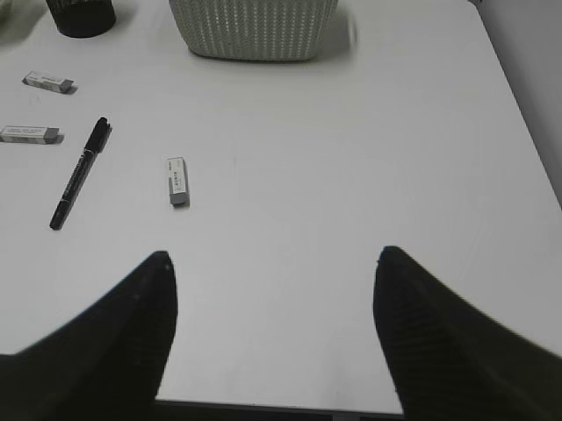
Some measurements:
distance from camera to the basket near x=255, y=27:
0.50 metres
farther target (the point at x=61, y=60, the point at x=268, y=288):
the point at x=61, y=60
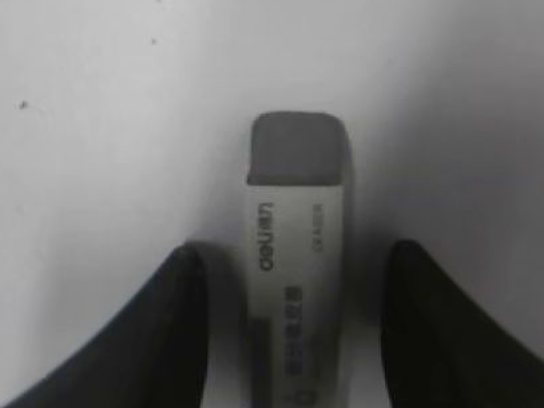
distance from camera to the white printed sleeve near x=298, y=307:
0.11 metres
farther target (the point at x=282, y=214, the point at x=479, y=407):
the point at x=282, y=214
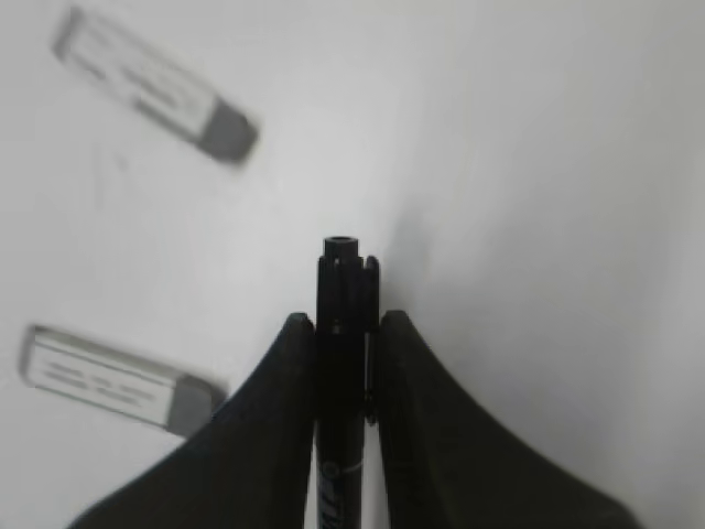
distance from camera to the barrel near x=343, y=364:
0.11 metres
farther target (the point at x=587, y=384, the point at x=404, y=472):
the point at x=587, y=384
